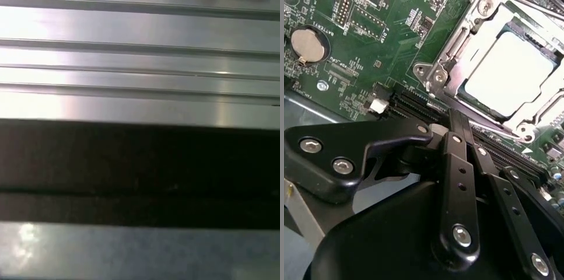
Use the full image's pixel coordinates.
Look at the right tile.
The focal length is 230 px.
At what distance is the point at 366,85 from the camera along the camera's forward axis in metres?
0.161

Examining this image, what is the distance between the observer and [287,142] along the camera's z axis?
71mm

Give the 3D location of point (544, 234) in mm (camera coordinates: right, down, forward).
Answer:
(49, 38, 90)

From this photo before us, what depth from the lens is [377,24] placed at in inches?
5.42

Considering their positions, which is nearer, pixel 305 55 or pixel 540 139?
pixel 305 55

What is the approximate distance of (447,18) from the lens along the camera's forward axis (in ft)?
0.430

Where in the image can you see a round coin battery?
[308, 46]

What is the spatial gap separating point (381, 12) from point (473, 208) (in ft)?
0.394

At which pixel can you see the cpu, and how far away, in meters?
(511,73), 0.137 meters

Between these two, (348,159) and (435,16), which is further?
(435,16)

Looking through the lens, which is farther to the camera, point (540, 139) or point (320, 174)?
point (540, 139)

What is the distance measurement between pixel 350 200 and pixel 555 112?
0.145 m

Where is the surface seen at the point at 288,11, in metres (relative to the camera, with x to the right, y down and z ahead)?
(-0.080, -0.076, 0.139)

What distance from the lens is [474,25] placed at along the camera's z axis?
127mm

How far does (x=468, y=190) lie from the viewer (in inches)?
3.20

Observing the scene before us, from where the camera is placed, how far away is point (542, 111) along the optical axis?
152mm

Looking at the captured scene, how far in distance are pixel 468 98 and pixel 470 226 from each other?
0.337 feet

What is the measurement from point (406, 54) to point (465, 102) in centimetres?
4.9

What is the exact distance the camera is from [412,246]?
6.2 centimetres
